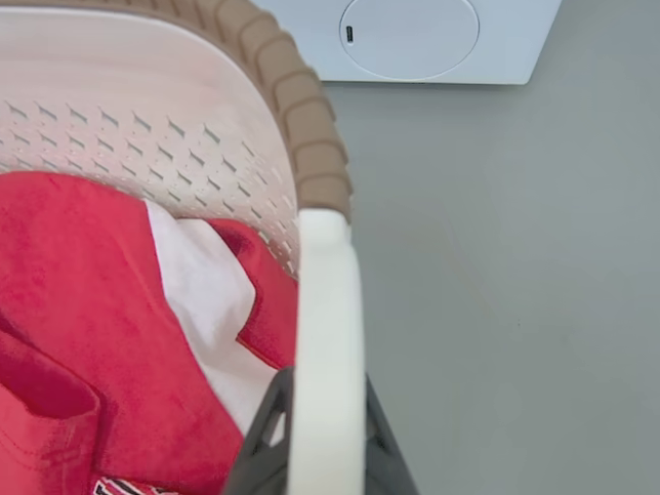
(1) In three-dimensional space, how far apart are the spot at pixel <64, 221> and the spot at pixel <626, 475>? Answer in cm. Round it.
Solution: It comes to 24 centimetres.
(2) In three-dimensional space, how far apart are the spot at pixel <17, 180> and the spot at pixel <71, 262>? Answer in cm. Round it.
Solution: It comes to 4 centimetres.
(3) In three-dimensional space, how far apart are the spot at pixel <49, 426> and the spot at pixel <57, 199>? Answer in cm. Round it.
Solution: It comes to 8 centimetres.
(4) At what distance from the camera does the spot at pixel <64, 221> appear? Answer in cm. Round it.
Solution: Estimated at 18 centimetres.
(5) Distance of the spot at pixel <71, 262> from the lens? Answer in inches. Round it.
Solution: Roughly 7 inches.
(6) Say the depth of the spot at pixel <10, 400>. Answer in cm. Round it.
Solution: It's roughly 15 centimetres from the lens.
